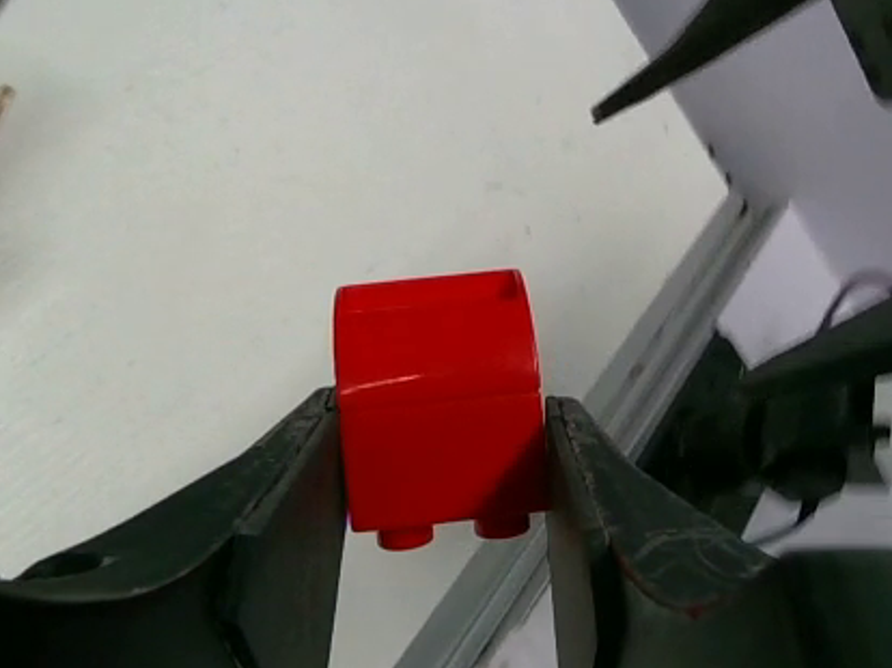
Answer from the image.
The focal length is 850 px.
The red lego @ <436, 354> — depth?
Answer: About 13.4 cm.
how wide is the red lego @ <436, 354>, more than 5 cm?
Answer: No.
